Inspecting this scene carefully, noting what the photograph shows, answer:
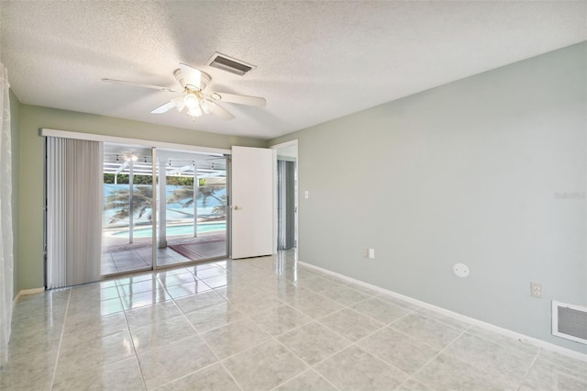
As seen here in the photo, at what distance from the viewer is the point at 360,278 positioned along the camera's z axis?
10.9 feet

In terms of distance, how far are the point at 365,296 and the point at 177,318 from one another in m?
2.10

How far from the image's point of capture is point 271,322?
7.69 ft

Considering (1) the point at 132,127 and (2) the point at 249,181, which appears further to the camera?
(2) the point at 249,181

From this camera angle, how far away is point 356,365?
1760 millimetres

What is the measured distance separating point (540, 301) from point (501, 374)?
0.75 m

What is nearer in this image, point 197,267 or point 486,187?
point 486,187

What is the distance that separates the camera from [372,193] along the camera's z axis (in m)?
3.19

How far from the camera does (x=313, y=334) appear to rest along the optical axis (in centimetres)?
215

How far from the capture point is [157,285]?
3.30m

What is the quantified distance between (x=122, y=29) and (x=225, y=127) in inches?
98.1

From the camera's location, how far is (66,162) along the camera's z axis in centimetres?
329

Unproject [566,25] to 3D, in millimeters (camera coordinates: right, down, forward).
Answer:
(1844, -1150, 1642)

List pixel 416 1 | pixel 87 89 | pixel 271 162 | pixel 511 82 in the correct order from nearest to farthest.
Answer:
1. pixel 416 1
2. pixel 511 82
3. pixel 87 89
4. pixel 271 162

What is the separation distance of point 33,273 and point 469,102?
540 centimetres

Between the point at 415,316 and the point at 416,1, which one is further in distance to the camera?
the point at 415,316

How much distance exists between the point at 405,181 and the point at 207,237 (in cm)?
541

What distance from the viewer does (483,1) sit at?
1440 mm

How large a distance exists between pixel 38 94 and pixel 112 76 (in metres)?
1.21

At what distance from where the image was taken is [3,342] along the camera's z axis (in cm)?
174

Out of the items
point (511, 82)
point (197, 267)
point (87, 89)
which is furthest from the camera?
point (197, 267)

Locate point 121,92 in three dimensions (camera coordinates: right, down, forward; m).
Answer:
(-1.89, -1.13, 2.67)

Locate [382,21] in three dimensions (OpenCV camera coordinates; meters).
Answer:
(0.59, -1.14, 1.60)
